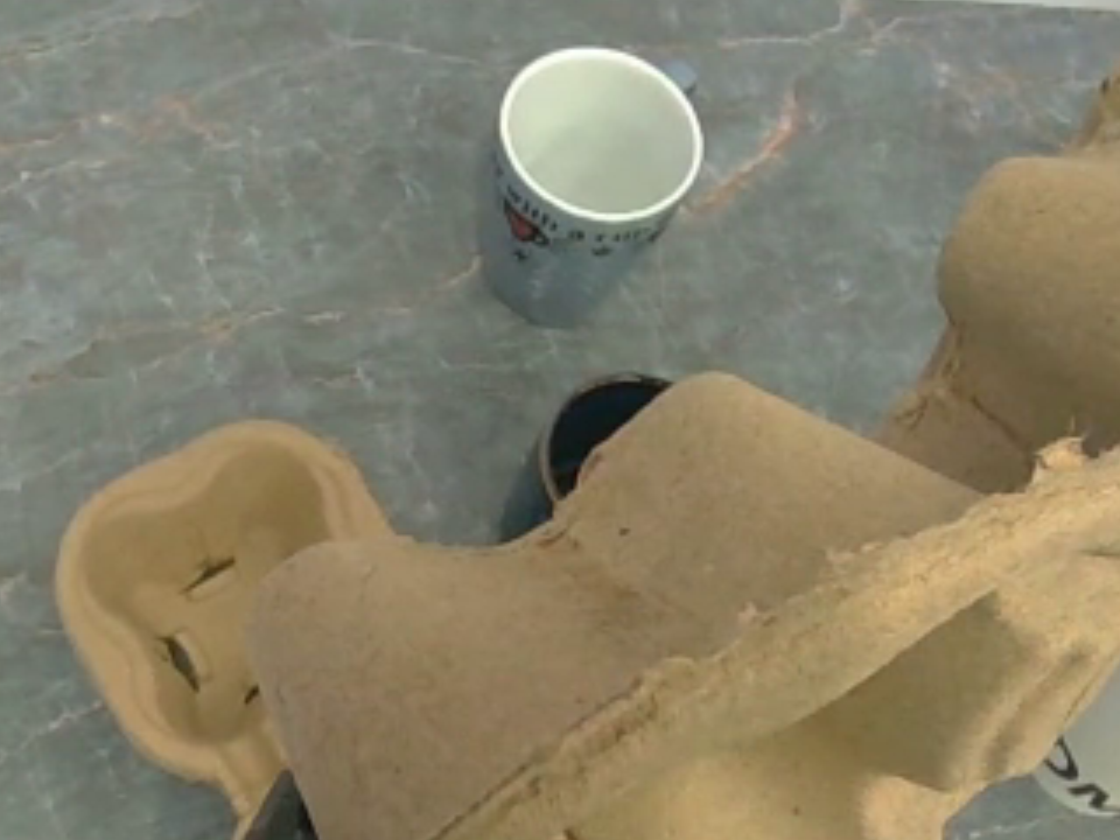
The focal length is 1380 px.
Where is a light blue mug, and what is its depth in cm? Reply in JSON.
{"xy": [593, 148], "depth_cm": 48.0}
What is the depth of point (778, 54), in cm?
58.4
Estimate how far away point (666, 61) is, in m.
0.577
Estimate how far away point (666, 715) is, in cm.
9.6
